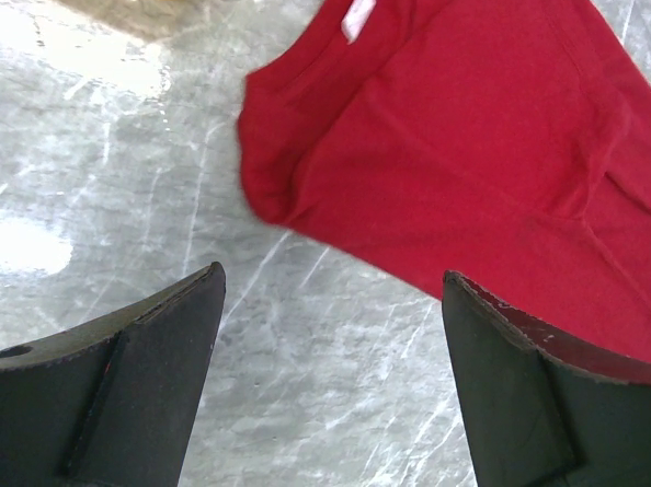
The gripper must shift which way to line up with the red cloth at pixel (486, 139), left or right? Right.
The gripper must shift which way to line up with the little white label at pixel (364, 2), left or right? Right.
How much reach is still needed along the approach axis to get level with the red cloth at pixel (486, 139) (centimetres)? Approximately 16.8 centimetres.
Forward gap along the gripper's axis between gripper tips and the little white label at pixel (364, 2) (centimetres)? Approximately 18.8 centimetres.
